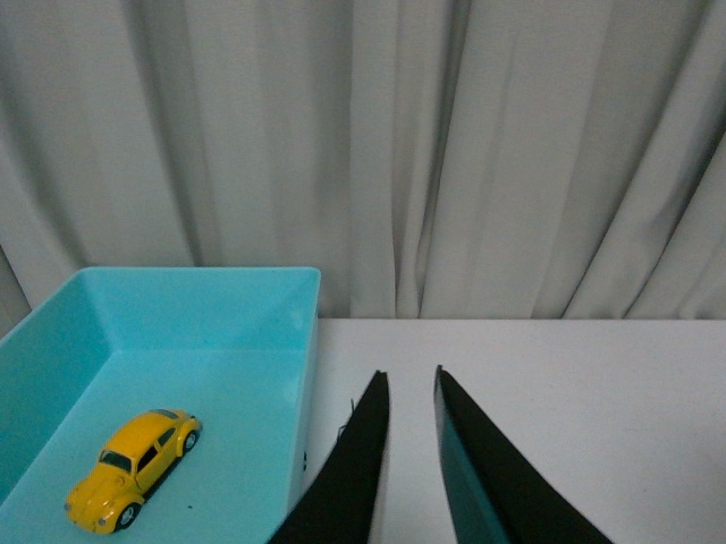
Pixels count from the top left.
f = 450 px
The fingertips will meet the yellow beetle toy at (134, 472) after a gripper-frame move of 6.8 inches to the left, 8.4 inches down and 5.3 inches forward.
The approach depth from the fingertips to the turquoise bin at (227, 339) is about 12.4 inches.
Relative to the gripper, the turquoise bin at (227, 339) is on the left.
